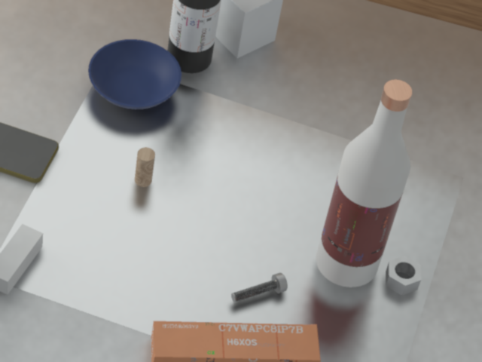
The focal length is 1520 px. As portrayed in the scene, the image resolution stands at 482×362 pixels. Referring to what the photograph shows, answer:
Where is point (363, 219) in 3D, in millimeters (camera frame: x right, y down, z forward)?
(137, 43, 1700)

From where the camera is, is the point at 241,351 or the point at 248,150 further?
the point at 248,150

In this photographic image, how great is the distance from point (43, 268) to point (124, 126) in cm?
24.5

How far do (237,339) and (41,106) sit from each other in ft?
1.423

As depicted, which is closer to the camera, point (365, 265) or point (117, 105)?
point (365, 265)

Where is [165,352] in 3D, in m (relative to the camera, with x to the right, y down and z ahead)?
(-0.083, 0.188, 1.666)

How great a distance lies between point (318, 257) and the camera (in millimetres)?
1803

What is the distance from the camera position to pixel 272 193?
187.6 cm

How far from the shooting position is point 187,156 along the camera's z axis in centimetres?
189.7

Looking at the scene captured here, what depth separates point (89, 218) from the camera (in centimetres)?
181.6

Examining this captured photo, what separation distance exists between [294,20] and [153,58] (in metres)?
0.222

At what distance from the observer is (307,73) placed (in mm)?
2017

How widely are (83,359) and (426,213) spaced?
0.478 meters

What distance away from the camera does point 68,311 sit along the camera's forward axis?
172.7 cm

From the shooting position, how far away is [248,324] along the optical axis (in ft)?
5.589

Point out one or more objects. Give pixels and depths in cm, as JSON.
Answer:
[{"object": "bowl", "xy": [134, 73], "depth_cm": 197.1}, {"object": "bottle", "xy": [367, 194], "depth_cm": 166.9}]

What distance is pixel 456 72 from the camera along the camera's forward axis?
205.3 centimetres

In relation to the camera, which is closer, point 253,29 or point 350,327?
point 350,327
